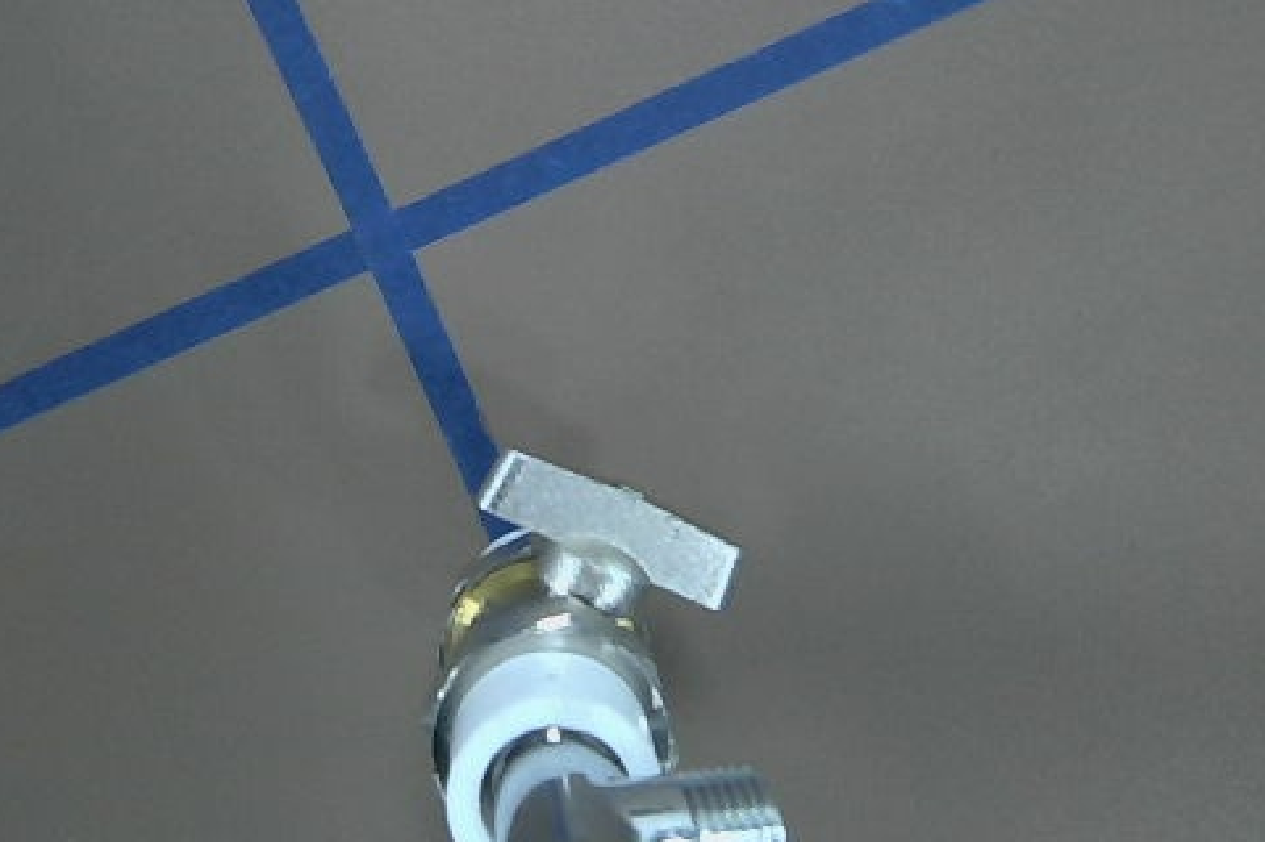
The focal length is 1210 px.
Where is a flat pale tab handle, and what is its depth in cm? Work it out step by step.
Position in the image: (608, 538)
Edge pixels: (492, 473), (731, 576)
Size in the image = √((731 − 492)² + (576 − 473)²) = 260 px
Real size ≈ 4.7 cm
Depth = focal length × real size / size in the image = 1210 × 4.7 / 260 = 21.9 cm
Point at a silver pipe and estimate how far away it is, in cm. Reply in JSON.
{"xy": [664, 840], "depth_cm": 15.3}
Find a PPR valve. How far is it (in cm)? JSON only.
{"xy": [558, 674], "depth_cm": 19.4}
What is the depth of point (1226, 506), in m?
0.27
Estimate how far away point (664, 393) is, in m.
0.27
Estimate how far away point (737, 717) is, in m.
0.28
